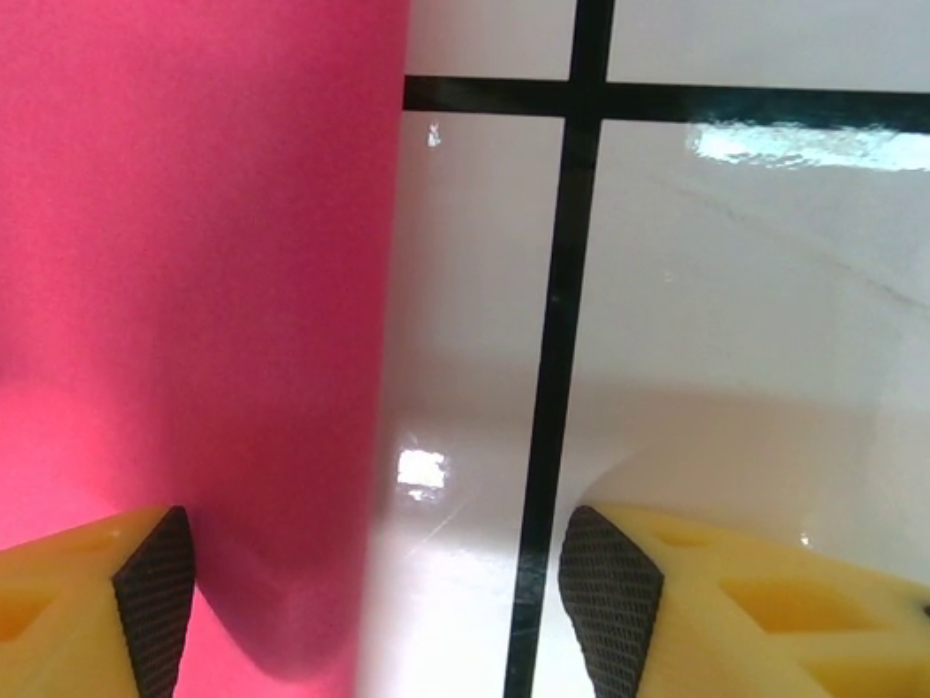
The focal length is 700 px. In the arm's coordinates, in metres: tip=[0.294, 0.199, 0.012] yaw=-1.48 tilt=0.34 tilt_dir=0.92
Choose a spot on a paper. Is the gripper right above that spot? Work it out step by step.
Paper: pixel (122, 151)
Spot straight below the gripper: (392, 520)
Gap right in the picture ≈ -0.032 m
Gap up in the picture ≈ 0.052 m
Picture right, in the arm's axes = (cos(yaw), sin(yaw)) = (cos(-1.48), sin(-1.48)) = (0.091, -0.996)
Picture up, in the arm's axes = (-sin(yaw), cos(yaw)) = (0.996, 0.091)
Move = gap right × picture right + gap up × picture up = -0.032 × (0.091, -0.996) + 0.052 × (0.996, 0.091) = (0.049, 0.037) m
Goal = tip + move = (0.294, 0.199) + (0.049, 0.037) = (0.343, 0.236) m
Length of the move = √(0.049² + 0.037²) = 0.061 m
Lined up (within 0.02 m)? 0.061 ≥ 0.02, so no
